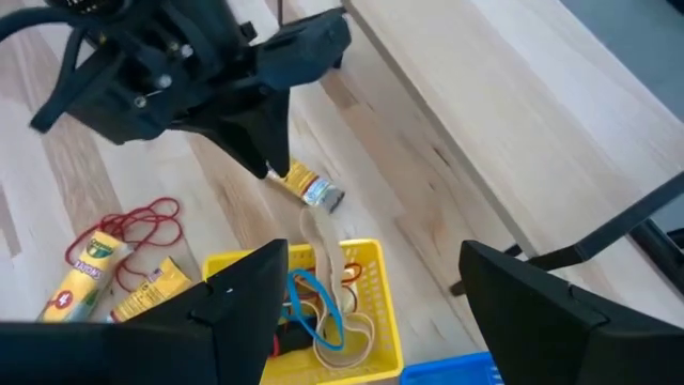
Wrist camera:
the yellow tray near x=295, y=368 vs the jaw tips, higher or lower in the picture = lower
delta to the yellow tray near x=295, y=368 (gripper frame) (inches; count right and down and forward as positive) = [-2, 8, 5]
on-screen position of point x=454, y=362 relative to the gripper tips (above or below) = below
